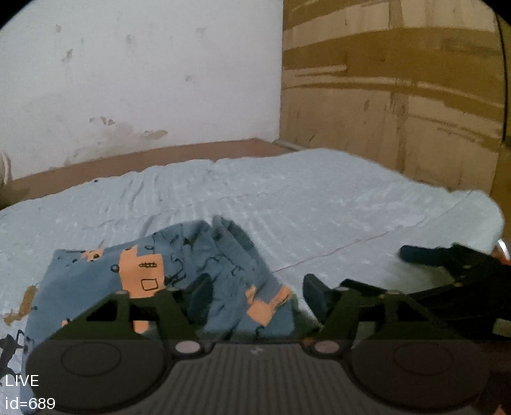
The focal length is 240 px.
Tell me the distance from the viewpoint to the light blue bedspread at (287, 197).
The depth is 41.2 cm.
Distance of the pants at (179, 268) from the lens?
17.3 cm or so.
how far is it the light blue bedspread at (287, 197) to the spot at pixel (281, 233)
I'd say 12.9 cm.
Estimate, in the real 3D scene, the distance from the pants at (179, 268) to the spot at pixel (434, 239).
Just about 34.4 cm.
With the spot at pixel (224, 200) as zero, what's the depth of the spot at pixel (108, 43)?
46.4 cm farther.
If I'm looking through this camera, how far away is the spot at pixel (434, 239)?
28.0 cm or so.
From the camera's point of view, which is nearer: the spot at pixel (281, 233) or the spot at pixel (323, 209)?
The spot at pixel (281, 233) is closer.
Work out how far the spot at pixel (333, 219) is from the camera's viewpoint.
The camera is 33.2 cm from the spot at pixel (333, 219).
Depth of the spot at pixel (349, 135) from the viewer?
Approximately 94.8 cm.
